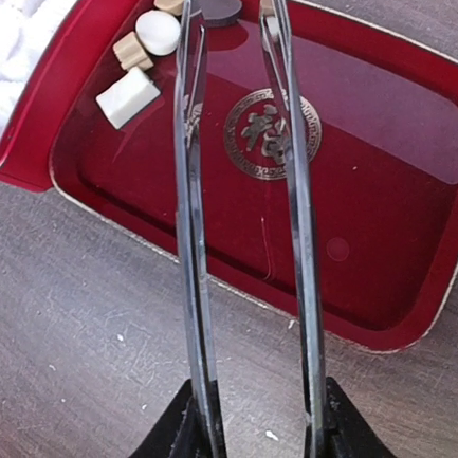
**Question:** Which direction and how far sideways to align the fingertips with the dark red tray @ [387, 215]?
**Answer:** 6.9 centimeters to the right to line up with the dark red tray @ [387, 215].

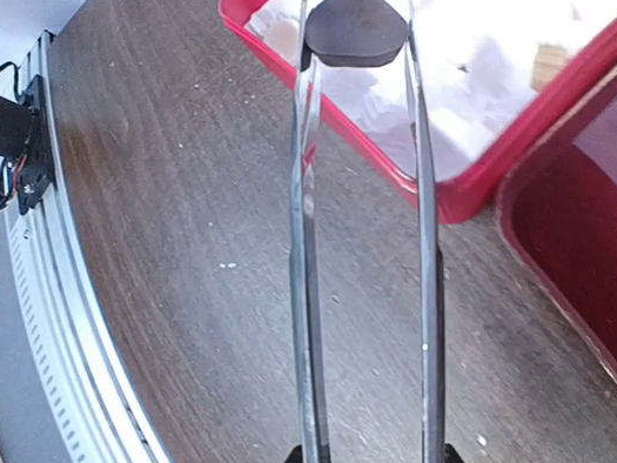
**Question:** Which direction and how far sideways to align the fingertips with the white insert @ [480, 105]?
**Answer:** 5.1 centimeters to the right to line up with the white insert @ [480, 105].

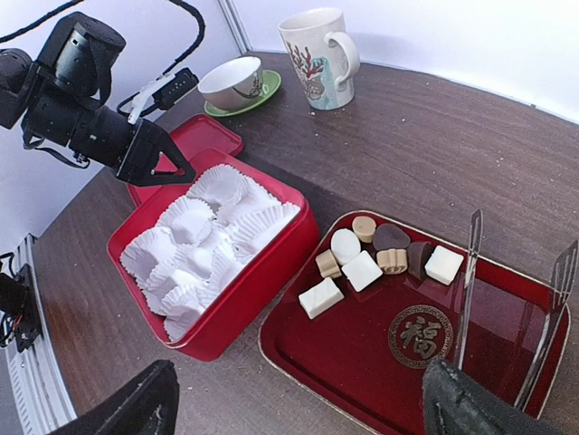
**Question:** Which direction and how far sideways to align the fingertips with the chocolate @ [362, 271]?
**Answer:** 5.7 centimeters to the right to line up with the chocolate @ [362, 271].

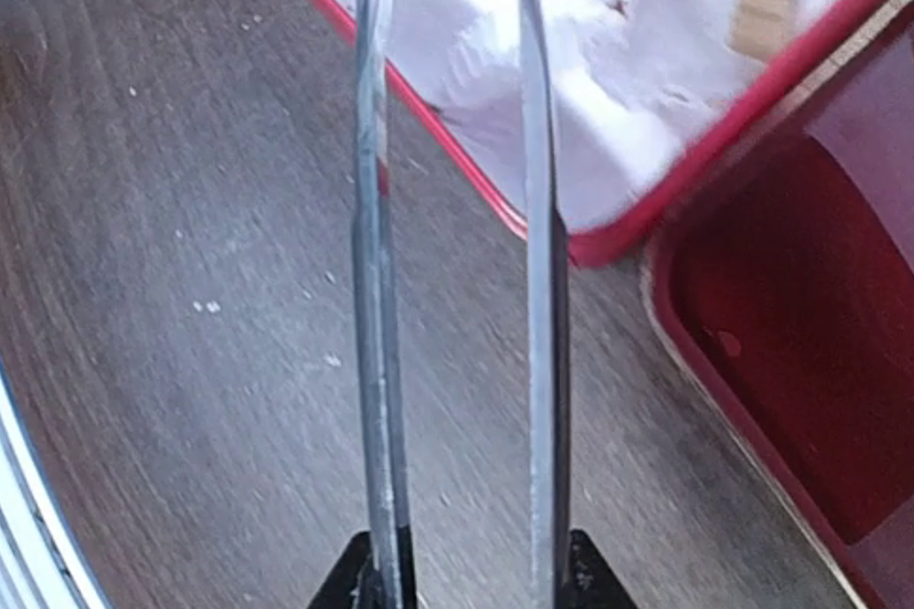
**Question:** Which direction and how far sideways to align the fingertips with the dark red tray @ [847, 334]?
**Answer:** 11.4 centimeters to the right to line up with the dark red tray @ [847, 334].

